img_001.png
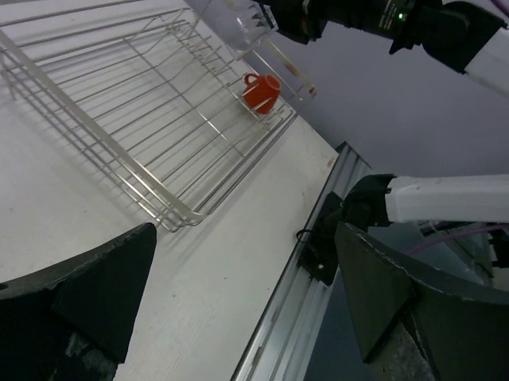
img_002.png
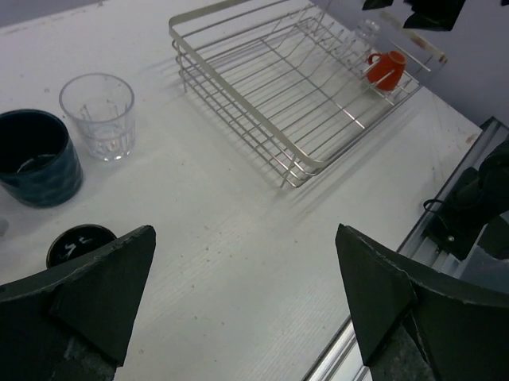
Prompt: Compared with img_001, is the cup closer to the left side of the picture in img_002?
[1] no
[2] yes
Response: [1] no

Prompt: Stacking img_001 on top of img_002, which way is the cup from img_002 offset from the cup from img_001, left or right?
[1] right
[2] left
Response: [1] right

